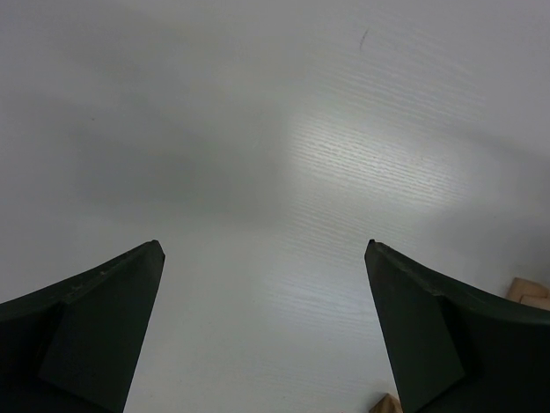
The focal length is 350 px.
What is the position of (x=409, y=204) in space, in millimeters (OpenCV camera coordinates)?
(116, -1, 294)

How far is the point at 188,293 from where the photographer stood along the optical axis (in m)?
0.303

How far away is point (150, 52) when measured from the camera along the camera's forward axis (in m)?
0.252

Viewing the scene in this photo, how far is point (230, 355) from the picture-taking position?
0.322 m

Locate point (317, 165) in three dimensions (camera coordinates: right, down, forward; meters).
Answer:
(0.034, -0.033, 0.281)

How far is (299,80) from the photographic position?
26.3 centimetres

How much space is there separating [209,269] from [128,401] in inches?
6.22

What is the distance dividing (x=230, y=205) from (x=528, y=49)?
26.8 centimetres

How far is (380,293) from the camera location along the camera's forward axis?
12.6 cm

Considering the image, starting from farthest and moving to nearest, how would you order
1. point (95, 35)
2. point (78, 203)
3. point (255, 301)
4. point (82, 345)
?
1. point (255, 301)
2. point (78, 203)
3. point (95, 35)
4. point (82, 345)

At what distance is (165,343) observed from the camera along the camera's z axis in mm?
314

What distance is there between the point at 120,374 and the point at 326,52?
0.800 feet

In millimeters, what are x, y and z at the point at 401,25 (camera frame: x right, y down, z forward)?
(96, -137, 258)

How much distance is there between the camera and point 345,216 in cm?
29.3

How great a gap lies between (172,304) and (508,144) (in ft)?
1.047

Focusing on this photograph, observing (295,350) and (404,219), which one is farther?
(295,350)

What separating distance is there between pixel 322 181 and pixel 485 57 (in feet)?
0.527

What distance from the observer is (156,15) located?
0.246 meters

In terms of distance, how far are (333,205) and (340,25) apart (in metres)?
0.139

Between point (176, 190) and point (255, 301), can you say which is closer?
point (176, 190)

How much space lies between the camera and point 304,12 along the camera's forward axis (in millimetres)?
252

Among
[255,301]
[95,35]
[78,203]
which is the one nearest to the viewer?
[95,35]

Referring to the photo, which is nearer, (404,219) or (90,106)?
(90,106)
